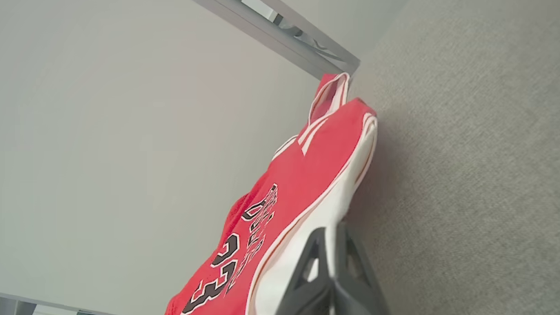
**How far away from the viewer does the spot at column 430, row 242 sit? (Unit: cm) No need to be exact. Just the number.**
17

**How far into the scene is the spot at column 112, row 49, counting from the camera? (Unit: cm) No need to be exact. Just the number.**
60

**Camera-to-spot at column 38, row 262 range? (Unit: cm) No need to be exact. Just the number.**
91

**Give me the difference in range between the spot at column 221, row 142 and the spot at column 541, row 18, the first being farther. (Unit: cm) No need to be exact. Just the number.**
54

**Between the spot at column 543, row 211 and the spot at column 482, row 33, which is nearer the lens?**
spot at column 543, row 211

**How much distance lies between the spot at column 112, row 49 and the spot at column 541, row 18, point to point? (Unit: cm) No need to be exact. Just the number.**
60

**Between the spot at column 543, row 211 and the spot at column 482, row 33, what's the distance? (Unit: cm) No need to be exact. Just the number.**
14

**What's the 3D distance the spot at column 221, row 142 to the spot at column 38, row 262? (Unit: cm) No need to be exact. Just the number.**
60

